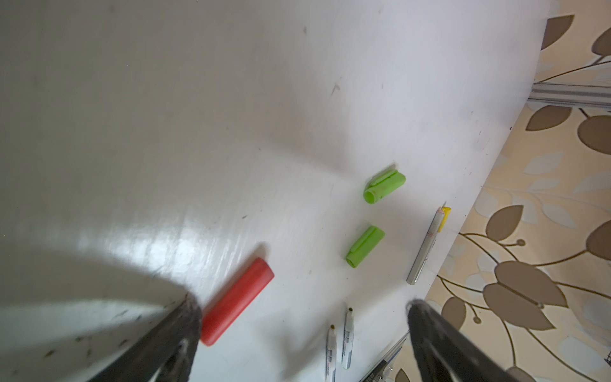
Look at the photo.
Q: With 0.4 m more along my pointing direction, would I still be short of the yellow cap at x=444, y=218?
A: No
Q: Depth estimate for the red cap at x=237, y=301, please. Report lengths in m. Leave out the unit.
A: 0.106
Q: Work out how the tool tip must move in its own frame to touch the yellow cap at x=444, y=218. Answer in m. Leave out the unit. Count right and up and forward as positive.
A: [+0.222, -0.102, +0.219]
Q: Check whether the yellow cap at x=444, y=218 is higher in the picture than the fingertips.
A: Yes
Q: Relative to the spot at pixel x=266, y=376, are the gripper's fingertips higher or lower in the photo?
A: Higher
